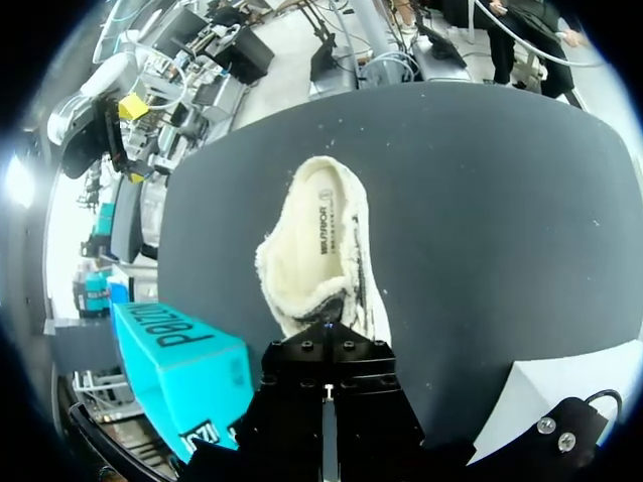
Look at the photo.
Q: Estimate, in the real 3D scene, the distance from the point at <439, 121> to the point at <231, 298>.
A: About 39.8cm.
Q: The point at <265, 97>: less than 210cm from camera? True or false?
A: True.
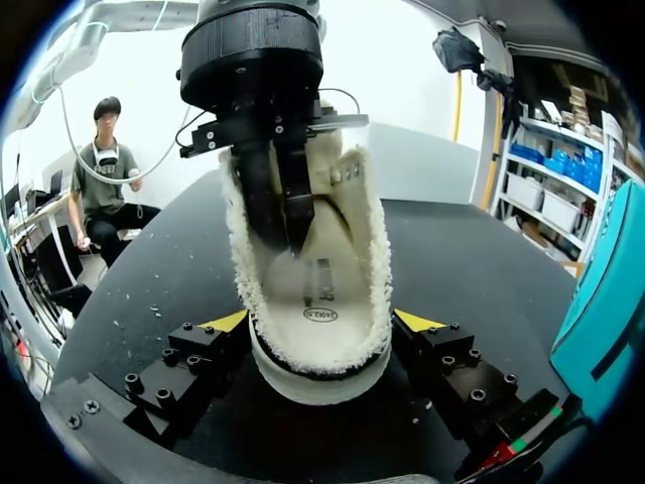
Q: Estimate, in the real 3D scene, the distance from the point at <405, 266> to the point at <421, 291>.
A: About 3.8cm.
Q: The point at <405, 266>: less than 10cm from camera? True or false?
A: False.
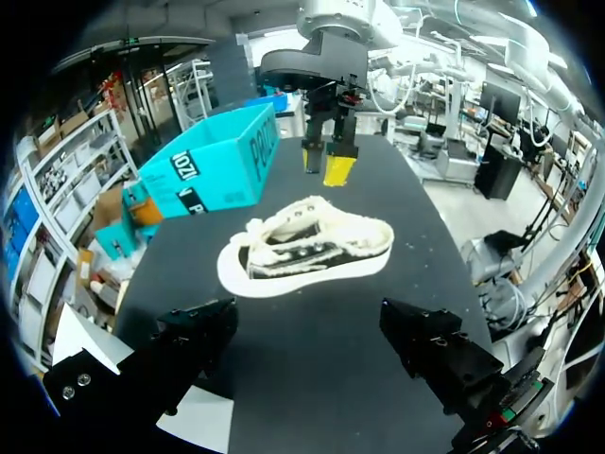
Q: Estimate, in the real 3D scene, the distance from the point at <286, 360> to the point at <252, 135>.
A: About 42.0cm.
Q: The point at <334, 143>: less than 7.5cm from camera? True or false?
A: False.
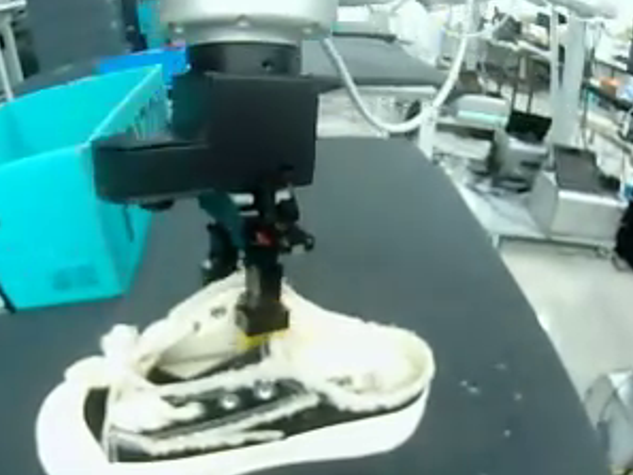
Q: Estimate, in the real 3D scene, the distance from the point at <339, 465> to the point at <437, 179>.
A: About 47.6cm.
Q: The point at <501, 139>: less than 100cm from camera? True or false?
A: False.
